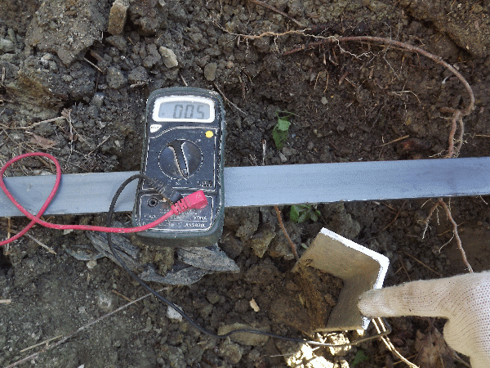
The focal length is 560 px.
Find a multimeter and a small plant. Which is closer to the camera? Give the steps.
Multimeter: at (182, 165), depth ≈ 49.3 cm
Small plant: at (281, 129), depth ≈ 65.2 cm
Compare the depths: 49.3 < 65.2
Answer: multimeter
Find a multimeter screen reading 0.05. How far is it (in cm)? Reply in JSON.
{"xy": [184, 109], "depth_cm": 51.8}
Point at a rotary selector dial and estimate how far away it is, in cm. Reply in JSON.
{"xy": [180, 159], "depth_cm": 49.4}
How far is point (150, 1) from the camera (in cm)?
58.2
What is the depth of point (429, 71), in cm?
65.9
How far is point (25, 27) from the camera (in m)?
0.58
